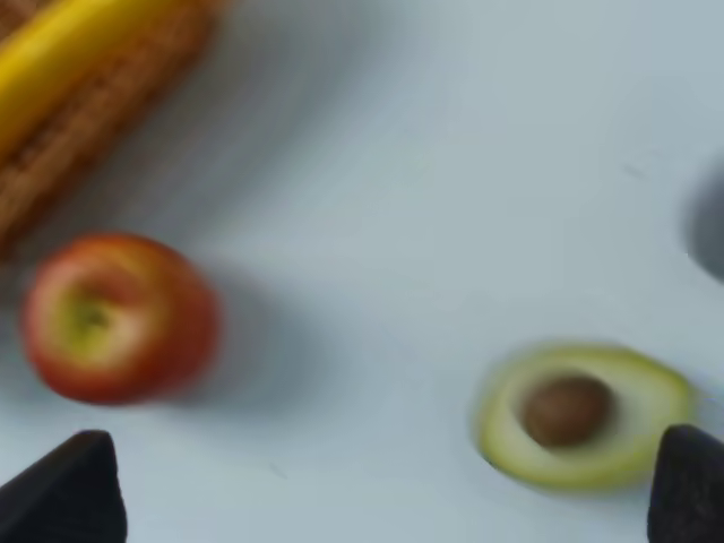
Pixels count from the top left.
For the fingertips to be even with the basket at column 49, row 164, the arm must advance two hundred thirty millimetres.
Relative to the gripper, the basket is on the left.
